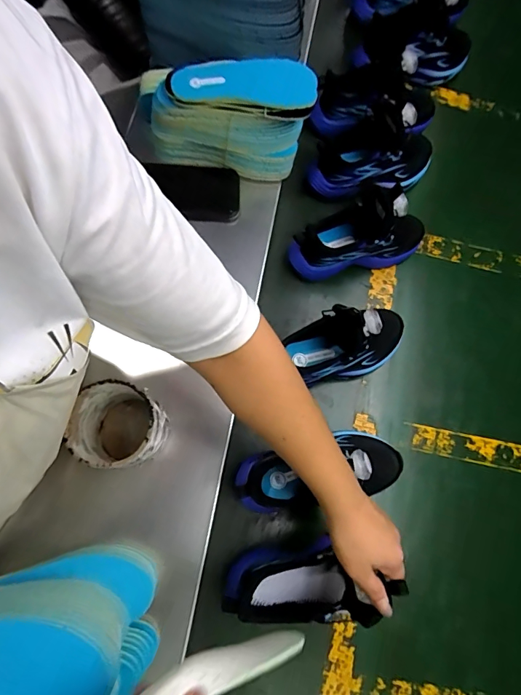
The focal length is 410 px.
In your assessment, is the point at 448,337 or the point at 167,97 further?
the point at 448,337

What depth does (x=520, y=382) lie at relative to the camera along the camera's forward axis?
1.928 ft

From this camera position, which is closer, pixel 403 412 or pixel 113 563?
pixel 113 563

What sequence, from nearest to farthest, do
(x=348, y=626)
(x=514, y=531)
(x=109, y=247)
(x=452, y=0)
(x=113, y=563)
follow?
(x=109, y=247), (x=113, y=563), (x=348, y=626), (x=514, y=531), (x=452, y=0)

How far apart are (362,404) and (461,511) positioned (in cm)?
19.2

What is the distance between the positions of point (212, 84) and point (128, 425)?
1.377ft

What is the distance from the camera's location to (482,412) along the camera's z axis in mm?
565

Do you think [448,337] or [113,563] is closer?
[113,563]

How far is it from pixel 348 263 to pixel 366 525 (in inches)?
14.00

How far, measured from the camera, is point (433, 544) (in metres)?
0.52

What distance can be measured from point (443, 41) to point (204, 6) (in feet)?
1.27

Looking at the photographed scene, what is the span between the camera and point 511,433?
1.846 ft

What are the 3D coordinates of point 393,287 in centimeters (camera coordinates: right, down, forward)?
(19.9, -8.9, 61.5)

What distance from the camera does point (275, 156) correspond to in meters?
0.57

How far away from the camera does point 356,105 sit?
625 mm

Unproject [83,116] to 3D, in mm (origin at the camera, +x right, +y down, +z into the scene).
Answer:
(-79, -103, 189)

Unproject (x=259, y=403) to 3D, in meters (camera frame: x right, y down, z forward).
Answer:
(-0.001, 0.042, 0.308)

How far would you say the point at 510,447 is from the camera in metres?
0.56

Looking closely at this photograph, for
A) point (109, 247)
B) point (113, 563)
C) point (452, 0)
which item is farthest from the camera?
point (452, 0)

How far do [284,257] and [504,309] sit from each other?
1.109ft

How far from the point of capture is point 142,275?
22.9 cm

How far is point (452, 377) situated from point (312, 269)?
0.25 m

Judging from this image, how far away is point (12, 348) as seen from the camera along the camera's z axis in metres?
0.21
